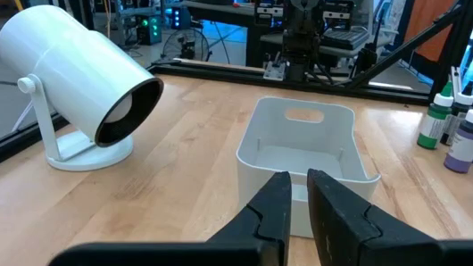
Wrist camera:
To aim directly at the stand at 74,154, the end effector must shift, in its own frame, down.
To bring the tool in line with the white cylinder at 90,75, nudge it left.
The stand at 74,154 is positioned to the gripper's left.
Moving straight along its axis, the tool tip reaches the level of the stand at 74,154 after 24.0 cm.
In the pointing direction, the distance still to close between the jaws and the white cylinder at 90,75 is 21.9 cm.
